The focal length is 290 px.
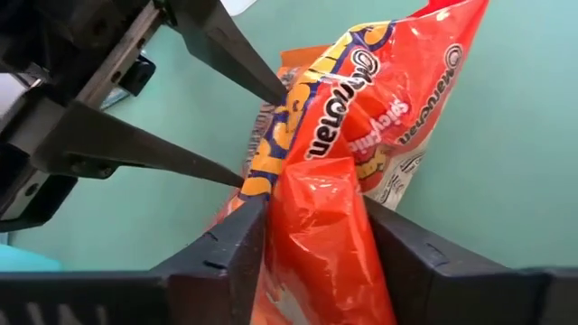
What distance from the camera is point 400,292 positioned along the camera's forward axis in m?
0.071

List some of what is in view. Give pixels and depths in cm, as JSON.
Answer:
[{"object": "red packet", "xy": [315, 208], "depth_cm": 7.6}]

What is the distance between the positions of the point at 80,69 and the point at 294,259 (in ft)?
0.393

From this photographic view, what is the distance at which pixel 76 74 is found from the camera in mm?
122

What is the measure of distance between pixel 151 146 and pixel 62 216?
0.263m

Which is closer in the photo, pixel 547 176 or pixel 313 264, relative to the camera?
pixel 313 264

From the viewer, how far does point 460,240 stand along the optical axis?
0.358 ft

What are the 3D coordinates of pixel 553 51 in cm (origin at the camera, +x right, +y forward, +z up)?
(10.8, 11.9, 4.6)

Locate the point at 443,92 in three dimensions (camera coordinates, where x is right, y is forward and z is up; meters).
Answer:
(0.052, 0.098, 0.024)

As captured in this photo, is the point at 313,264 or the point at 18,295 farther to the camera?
the point at 313,264

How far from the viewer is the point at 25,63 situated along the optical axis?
11.4 cm

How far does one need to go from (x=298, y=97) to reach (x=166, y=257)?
0.153m

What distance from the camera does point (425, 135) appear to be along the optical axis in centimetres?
10.2

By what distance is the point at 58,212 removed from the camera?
1.028 feet

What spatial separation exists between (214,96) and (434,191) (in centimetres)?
18.5

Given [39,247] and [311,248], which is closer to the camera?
[311,248]

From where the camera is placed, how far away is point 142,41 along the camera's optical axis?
0.457ft

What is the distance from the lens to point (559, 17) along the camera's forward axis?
0.404 ft
